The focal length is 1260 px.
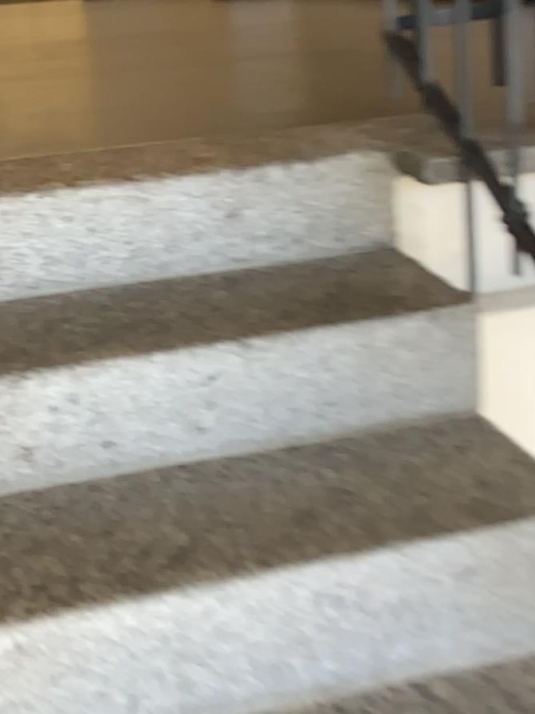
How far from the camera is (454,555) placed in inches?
55.7

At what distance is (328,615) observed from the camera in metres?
1.39

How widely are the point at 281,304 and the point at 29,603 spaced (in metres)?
0.57

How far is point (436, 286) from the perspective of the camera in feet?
5.90

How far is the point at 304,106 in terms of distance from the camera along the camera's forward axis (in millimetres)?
2408

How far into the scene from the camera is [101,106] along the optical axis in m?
2.55

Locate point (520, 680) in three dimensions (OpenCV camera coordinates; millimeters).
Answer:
(277, 353, 1435)

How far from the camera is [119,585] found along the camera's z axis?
1.35 meters

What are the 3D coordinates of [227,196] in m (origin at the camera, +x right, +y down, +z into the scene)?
(-0.06, -0.24, 1.86)

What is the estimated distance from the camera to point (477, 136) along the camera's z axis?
180cm

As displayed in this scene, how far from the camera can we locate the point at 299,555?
1399mm

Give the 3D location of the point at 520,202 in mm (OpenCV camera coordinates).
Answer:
(388, -236, 1927)

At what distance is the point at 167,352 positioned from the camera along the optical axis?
158 centimetres
